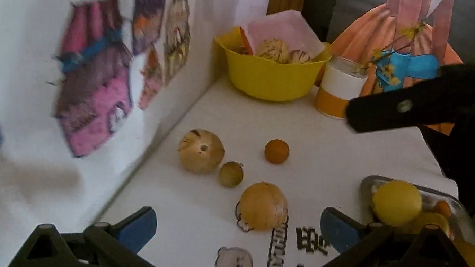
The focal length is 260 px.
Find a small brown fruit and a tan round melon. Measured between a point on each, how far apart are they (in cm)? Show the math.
Small brown fruit: at (277, 151), depth ≈ 31.9 cm
Tan round melon: at (264, 206), depth ≈ 22.7 cm
Difference across the image ≈ 5.5 cm
Depth difference = 31.9 - 22.7 = 9.2 cm
Total distance = √(difference across the image² + depth difference²) = √(5.5² + 9.2²) = 10.7 cm
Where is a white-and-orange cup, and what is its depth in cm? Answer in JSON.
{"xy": [343, 82], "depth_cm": 41.9}
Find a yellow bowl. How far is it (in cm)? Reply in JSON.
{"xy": [266, 79], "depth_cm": 40.8}
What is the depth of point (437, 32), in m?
0.57
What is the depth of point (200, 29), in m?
0.35
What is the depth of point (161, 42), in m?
0.23
